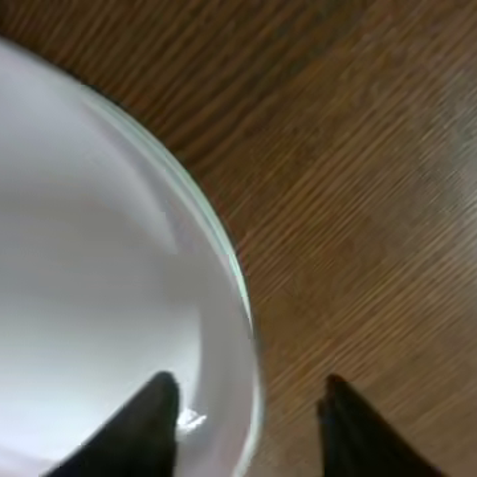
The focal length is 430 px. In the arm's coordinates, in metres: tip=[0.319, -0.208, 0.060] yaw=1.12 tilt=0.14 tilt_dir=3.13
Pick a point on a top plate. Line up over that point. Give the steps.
Top plate: pixel (0, 239)
Where the gripper would land: (258, 274)
Offset right in the picture ≈ -0.097 m
Offset up in the picture ≈ 0.013 m
Picture right, in the arm's axes = (cos(yaw), sin(yaw)) = (cos(1.12), sin(1.12)) = (0.436, 0.900)
Picture up, in the arm's axes = (-sin(yaw), cos(yaw)) = (-0.900, 0.436)
Move = offset right * picture right + offset up * picture up = -0.097 * (0.436, 0.900) + 0.013 * (-0.900, 0.436) = (-0.054, -0.082) m
Target = tip + move = (0.319, -0.208) + (-0.054, -0.082) = (0.265, -0.290) m
Length of the move = sqrt((-0.054)^2 + (-0.082)^2) = 0.098 m
Already lined up (within 0.02 m)? 0.098 >= 0.02, so no
